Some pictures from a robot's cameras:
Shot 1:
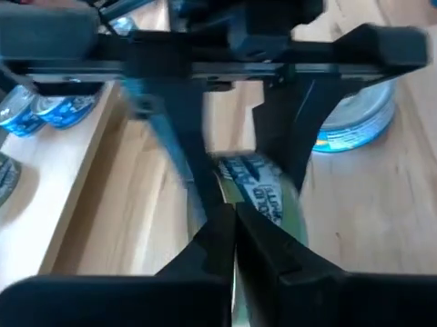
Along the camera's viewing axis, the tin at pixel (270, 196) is 11.9cm out.
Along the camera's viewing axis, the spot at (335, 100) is 13.1cm out.
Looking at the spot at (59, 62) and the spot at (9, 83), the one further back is the spot at (9, 83).
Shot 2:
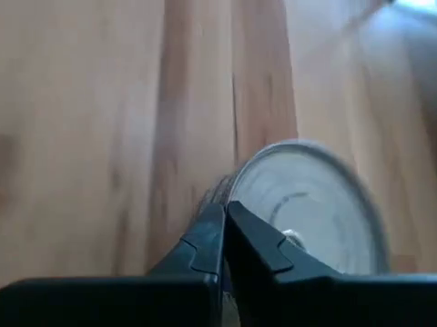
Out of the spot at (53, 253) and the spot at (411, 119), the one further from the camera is the spot at (411, 119).
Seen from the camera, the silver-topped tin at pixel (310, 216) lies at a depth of 15.5cm.
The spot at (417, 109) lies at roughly 24.9cm from the camera.
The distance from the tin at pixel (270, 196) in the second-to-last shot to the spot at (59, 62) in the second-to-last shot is 8.9cm.
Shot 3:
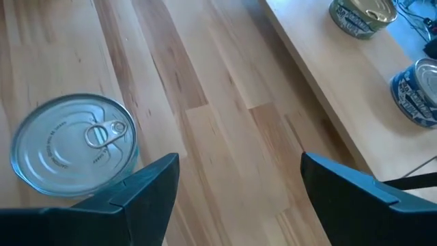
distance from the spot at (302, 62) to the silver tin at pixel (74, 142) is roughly 25.2cm
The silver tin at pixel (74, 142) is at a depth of 17.3cm.
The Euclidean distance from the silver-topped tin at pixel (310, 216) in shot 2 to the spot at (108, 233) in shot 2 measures 9.9cm.
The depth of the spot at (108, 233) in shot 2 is 12.6cm.
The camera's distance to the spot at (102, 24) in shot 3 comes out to 26.2cm.
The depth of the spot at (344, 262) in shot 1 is 19.0cm.
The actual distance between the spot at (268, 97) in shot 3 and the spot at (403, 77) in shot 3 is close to 16.9cm.
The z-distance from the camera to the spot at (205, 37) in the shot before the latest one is 18.3cm.
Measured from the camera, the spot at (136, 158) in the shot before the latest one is 14.2cm away.
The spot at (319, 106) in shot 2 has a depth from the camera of 20.4cm.
